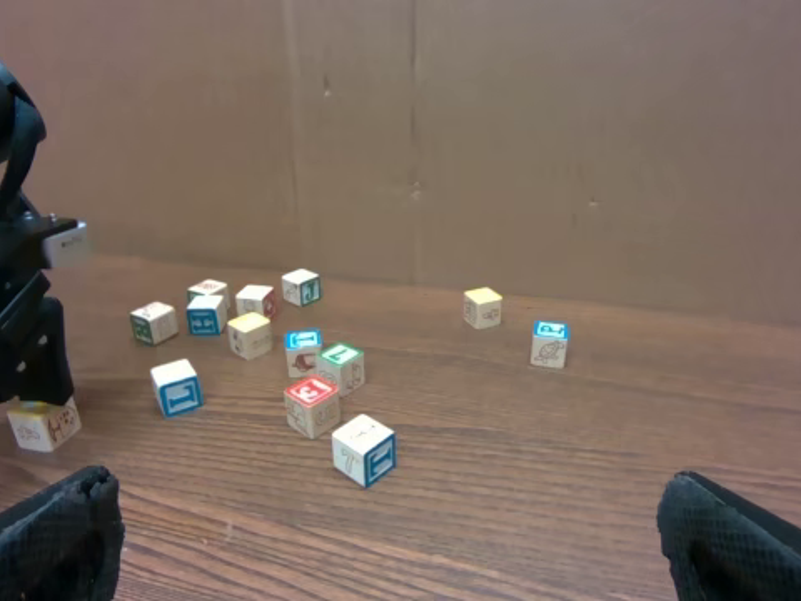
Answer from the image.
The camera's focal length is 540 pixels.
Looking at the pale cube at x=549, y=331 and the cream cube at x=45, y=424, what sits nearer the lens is the cream cube.
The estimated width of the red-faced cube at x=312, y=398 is 3.7 cm.
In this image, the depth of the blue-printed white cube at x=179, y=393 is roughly 42.2 cm.
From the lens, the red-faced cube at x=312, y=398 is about 39.5 cm away.
